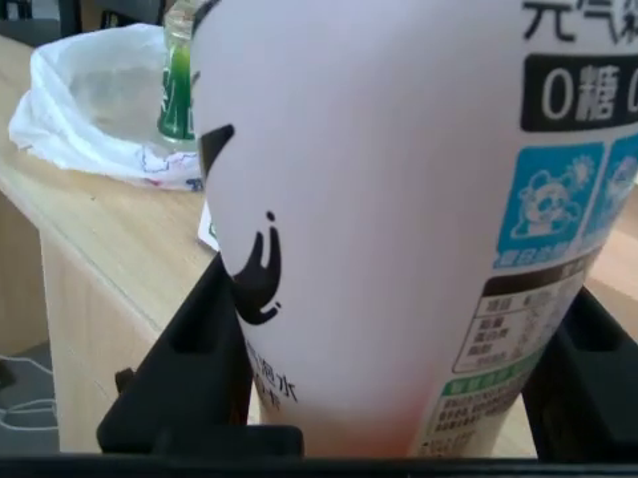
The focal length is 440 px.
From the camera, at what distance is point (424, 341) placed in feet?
0.21

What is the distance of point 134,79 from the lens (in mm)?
652

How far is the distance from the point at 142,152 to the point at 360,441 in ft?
1.67

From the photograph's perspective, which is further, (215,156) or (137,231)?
(137,231)

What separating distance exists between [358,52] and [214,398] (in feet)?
0.19

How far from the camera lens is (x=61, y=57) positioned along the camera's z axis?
55.8cm

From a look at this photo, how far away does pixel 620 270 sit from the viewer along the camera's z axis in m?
0.54

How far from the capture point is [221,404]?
0.245 feet

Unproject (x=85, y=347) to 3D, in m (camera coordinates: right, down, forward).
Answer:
(-0.241, 0.112, 0.468)

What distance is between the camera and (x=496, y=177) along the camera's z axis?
5.2 cm

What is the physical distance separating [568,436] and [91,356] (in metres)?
0.49

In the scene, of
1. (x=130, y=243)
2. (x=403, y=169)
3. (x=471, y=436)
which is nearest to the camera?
(x=403, y=169)

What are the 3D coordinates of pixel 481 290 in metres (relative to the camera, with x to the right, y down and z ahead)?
(0.023, 0.007, 0.061)

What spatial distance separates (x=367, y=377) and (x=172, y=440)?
3.0cm

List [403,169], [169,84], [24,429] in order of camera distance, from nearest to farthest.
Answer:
1. [403,169]
2. [169,84]
3. [24,429]

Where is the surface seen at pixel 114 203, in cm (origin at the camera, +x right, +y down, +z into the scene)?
(-21.7, -3.8, 48.1)

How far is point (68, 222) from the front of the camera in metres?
0.44

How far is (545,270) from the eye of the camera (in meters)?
0.06

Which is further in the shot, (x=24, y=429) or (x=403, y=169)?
(x=24, y=429)

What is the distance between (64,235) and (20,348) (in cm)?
122.6

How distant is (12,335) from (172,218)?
1198mm

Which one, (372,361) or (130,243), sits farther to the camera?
(130,243)

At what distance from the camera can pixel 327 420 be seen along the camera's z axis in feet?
0.26
